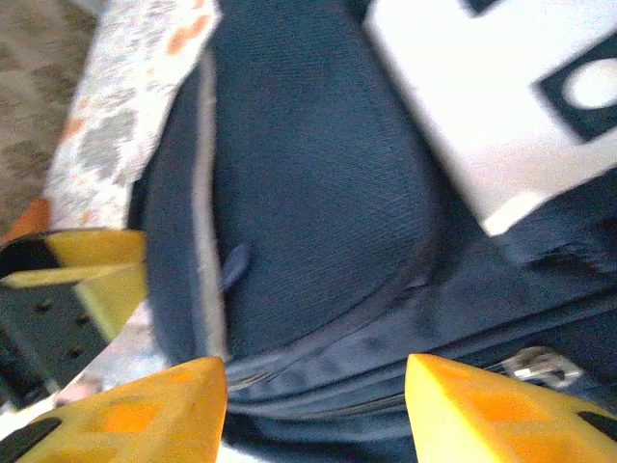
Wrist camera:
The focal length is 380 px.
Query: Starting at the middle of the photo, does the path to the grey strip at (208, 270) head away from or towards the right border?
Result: away from
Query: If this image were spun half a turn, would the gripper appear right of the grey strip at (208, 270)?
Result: no
